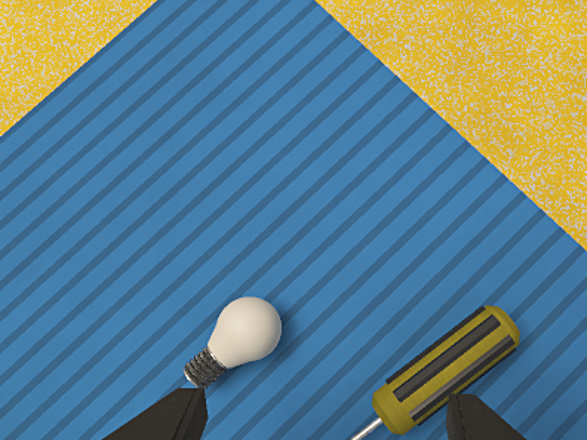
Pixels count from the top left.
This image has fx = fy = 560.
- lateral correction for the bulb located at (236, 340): Left
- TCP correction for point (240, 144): Left 5.0 centimeters / up 3.3 centimeters
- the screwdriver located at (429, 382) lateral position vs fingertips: Right 3.4 centimeters
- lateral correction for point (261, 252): Left 3.8 centimeters
